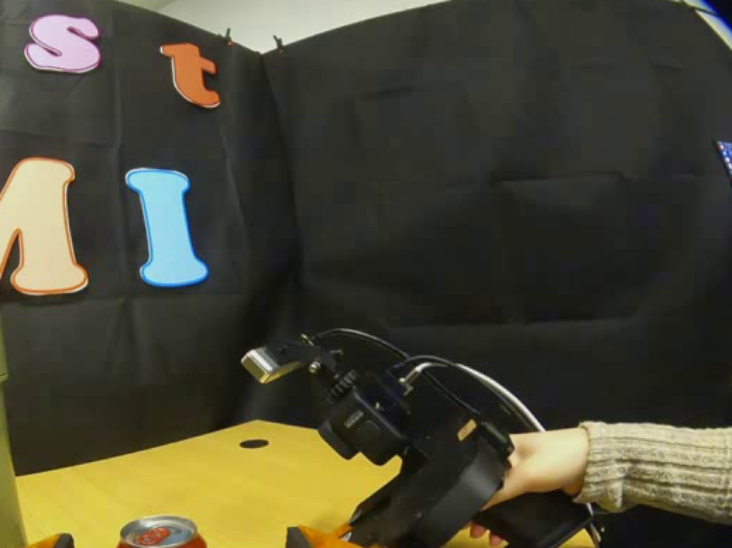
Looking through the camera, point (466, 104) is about 104 centimetres away.
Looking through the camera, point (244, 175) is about 113 centimetres away.
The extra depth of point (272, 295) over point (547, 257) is 19 centimetres.
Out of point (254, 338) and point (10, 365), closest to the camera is point (10, 365).
